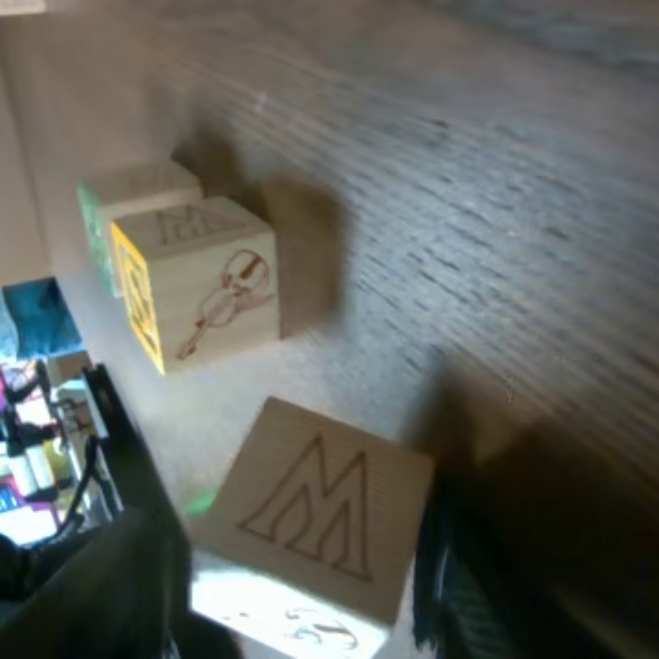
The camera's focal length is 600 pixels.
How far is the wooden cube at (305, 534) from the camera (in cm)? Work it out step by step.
Actual size ≈ 2.9 cm
Endpoints: (217, 500), (404, 573)
Size in pixels = √((404 − 217)² + (573 − 500)²) = 201 px
Depth = focal length × actual size ÷ size in pixels = 600 × 2.9 ÷ 201 = 8.7 cm
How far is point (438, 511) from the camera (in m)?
0.088
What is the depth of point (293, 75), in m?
0.104
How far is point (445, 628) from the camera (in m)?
0.082
